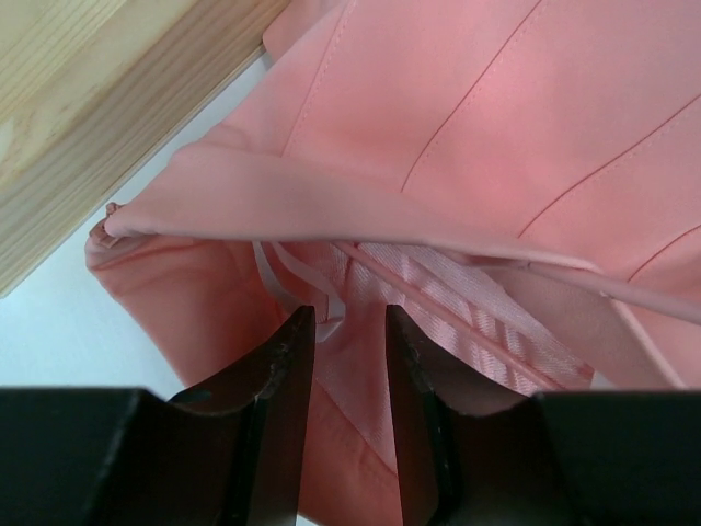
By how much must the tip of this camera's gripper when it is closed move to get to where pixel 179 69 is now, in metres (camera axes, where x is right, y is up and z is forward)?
(-0.064, 0.091, 0.010)

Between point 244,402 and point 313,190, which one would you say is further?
point 313,190

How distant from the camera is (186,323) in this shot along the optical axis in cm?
12.4

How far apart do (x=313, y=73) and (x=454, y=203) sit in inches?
2.40

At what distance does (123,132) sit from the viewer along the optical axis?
165mm

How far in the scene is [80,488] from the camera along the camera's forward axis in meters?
0.030

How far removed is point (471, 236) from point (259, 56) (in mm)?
141

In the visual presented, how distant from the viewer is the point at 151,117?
17.1 cm

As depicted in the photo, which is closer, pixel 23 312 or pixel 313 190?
pixel 313 190

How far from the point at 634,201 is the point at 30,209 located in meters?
0.216

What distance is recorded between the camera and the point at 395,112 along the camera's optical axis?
136mm

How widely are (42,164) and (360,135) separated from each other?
0.112 meters

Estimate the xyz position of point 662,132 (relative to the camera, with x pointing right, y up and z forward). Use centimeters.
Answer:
(9.4, 4.1, 12.9)

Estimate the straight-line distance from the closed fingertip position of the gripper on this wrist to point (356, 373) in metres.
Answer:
0.028

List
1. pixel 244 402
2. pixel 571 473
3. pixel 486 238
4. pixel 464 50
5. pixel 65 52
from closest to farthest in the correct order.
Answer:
pixel 571 473, pixel 244 402, pixel 486 238, pixel 464 50, pixel 65 52

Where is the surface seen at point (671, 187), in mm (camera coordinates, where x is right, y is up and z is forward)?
(99, 24, 132)

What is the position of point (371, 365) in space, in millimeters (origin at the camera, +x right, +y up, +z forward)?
(7, -38, 164)

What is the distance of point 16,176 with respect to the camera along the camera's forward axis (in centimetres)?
14.6

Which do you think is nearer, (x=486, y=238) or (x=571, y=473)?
(x=571, y=473)

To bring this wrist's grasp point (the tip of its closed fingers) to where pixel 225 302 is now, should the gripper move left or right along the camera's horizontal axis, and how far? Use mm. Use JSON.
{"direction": "left", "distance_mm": 39}

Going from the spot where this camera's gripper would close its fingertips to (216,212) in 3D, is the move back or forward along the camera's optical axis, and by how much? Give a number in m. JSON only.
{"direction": "back", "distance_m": 0.046}

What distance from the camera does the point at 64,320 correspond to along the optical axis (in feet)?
0.635

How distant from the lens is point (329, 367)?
0.166 metres

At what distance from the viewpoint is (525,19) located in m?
0.124

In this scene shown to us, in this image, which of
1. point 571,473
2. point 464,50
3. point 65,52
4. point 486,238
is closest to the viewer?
point 571,473

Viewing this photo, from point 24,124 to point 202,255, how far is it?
0.080m

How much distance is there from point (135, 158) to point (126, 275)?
92 millimetres
